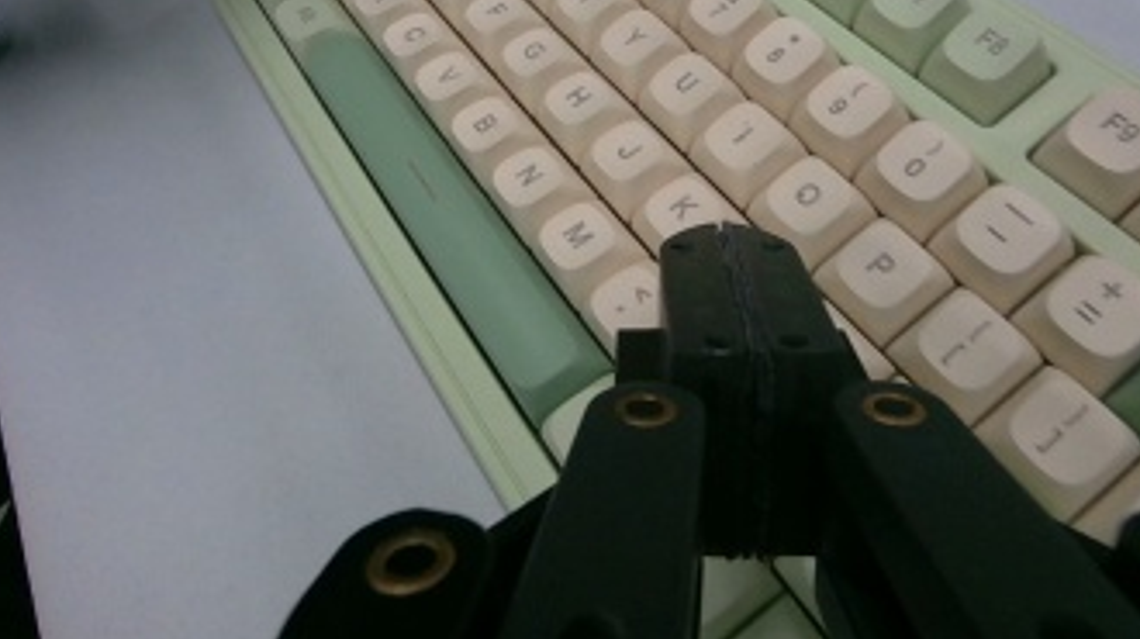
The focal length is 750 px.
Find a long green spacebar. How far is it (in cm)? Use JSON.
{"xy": [547, 357], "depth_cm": 13.6}
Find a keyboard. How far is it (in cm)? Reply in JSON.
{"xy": [599, 43], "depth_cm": 17.1}
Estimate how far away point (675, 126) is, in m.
0.157
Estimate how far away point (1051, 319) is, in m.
0.119
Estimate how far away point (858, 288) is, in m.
0.130
